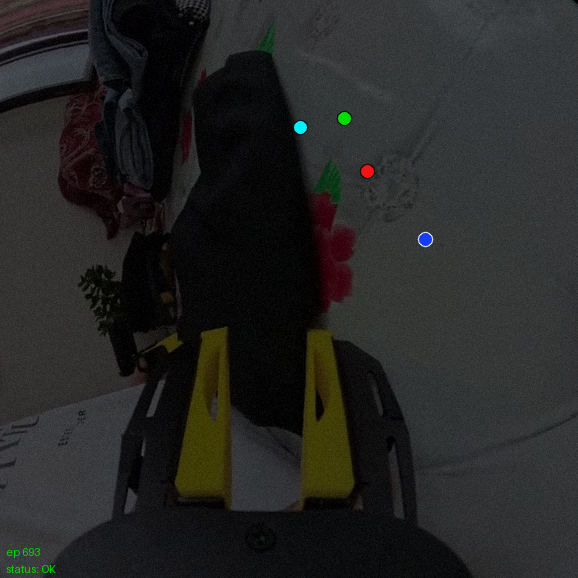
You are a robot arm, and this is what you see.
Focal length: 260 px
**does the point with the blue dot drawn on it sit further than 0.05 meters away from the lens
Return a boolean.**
true

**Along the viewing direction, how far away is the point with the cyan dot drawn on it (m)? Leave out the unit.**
0.182

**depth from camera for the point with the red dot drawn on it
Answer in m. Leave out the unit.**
0.139

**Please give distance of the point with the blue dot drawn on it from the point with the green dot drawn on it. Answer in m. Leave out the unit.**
0.091

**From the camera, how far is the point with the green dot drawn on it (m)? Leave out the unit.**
0.145

